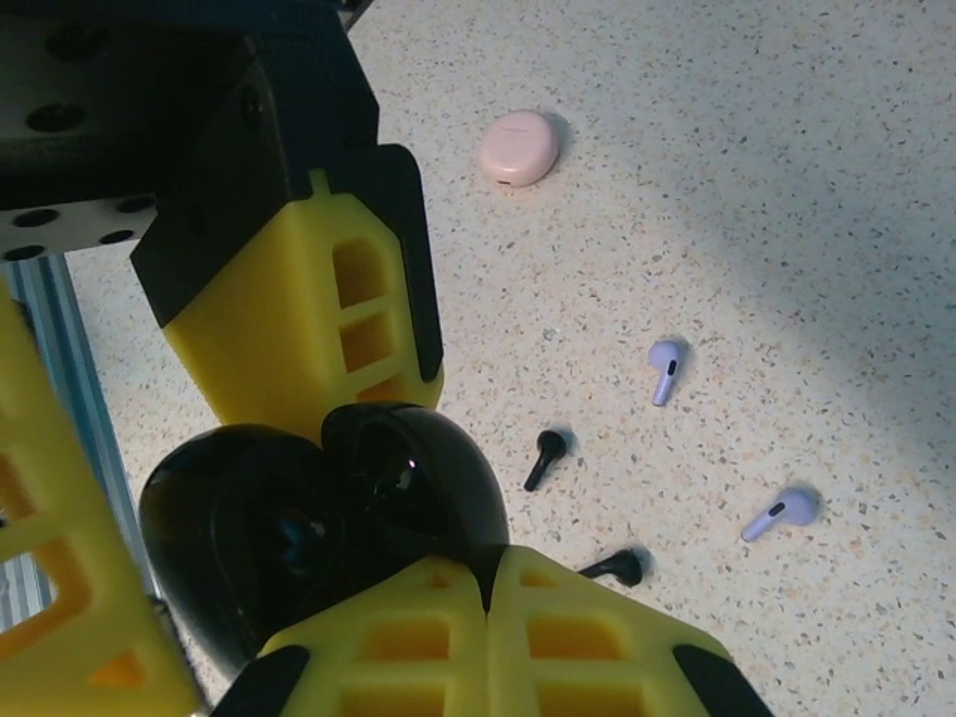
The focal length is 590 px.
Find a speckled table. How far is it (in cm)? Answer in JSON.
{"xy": [777, 179], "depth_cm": 31.0}
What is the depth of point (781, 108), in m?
0.322
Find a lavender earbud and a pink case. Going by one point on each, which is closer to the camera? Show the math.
Lavender earbud: pixel (663, 368), depth ≈ 28.6 cm
Pink case: pixel (520, 147), depth ≈ 34.9 cm
Compare the depths: 28.6 < 34.9
Answer: lavender earbud
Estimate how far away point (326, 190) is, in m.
0.091
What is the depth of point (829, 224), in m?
0.293
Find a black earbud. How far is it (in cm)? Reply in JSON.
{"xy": [547, 453], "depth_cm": 29.1}
